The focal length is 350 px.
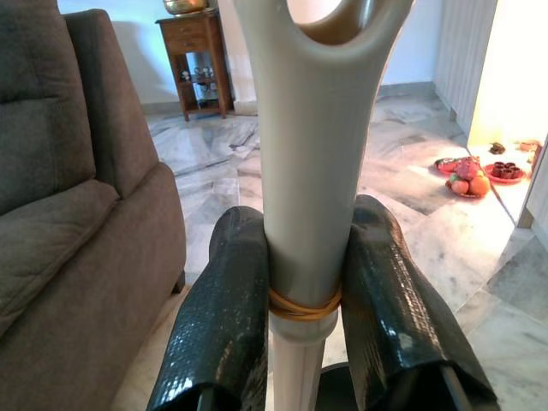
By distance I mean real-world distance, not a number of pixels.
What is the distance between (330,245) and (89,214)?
804 millimetres

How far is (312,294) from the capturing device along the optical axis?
0.280 feet

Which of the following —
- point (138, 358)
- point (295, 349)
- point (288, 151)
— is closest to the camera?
point (288, 151)

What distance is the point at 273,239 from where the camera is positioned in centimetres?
8.1

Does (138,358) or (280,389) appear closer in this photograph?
(280,389)

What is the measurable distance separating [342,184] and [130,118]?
0.899 m

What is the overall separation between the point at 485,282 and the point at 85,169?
125.9cm

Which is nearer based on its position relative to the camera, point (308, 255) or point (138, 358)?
point (308, 255)

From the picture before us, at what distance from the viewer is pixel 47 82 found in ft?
2.525

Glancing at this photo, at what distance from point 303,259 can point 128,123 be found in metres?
0.884

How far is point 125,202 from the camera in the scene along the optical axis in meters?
0.815

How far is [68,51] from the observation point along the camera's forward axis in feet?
2.499

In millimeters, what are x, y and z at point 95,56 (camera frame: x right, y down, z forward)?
(-415, -334, 787)

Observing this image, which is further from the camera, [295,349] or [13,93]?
[13,93]

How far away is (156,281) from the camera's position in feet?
2.936

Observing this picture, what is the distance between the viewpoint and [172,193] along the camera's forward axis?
0.994m

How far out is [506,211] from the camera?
1.466 metres

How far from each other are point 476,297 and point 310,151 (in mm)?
1296

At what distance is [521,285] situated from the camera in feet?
3.815

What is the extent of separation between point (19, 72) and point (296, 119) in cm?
94.7

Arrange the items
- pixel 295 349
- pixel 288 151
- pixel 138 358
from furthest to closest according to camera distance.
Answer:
pixel 138 358
pixel 295 349
pixel 288 151

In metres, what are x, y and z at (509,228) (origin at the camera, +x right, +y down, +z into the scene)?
(0.923, 0.099, 1.399)

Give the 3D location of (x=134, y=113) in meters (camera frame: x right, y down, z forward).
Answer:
(-0.364, -0.228, 0.882)
